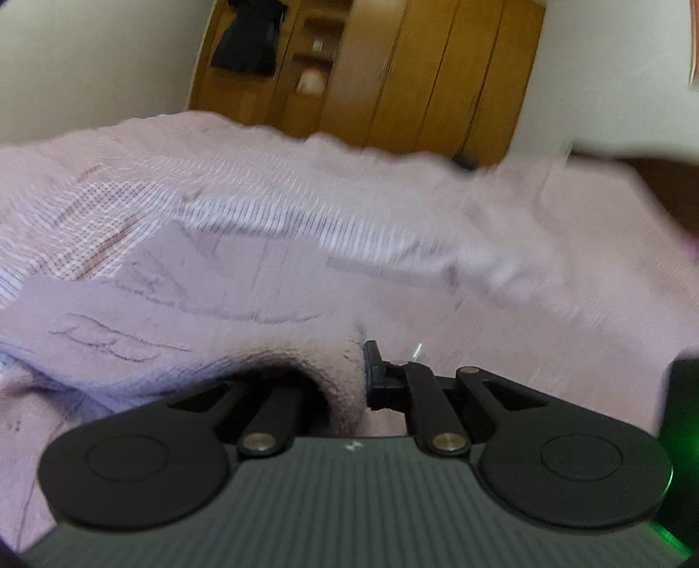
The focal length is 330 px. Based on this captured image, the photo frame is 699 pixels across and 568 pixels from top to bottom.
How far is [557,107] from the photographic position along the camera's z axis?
6.757ft

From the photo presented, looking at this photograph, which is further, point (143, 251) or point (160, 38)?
point (160, 38)

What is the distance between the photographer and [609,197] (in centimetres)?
88.3

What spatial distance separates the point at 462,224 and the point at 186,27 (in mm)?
3403

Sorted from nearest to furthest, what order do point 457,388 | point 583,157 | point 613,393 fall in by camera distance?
point 457,388 < point 613,393 < point 583,157

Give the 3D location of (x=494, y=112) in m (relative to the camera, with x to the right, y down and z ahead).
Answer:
(1.298, -1.564, 2.542)

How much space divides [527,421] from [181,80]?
3.76m

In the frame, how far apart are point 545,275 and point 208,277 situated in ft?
1.60

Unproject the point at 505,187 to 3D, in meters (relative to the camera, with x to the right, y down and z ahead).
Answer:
(0.617, -0.379, 1.193)

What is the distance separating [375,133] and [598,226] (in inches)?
85.26

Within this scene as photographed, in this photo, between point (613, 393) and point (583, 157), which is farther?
point (583, 157)

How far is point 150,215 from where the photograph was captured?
0.972ft

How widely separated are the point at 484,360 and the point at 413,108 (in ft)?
9.08

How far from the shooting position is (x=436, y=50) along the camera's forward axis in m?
2.27

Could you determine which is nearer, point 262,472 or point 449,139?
point 262,472

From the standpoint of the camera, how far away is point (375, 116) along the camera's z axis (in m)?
2.53

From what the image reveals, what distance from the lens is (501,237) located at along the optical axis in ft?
2.04

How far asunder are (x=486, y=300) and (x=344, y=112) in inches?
103.59

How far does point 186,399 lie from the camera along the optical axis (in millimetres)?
72

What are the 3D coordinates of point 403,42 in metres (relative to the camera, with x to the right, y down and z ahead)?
(0.409, -2.059, 2.237)

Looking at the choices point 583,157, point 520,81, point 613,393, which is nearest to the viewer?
point 613,393

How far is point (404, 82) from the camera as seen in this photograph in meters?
2.40

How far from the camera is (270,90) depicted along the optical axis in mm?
2896
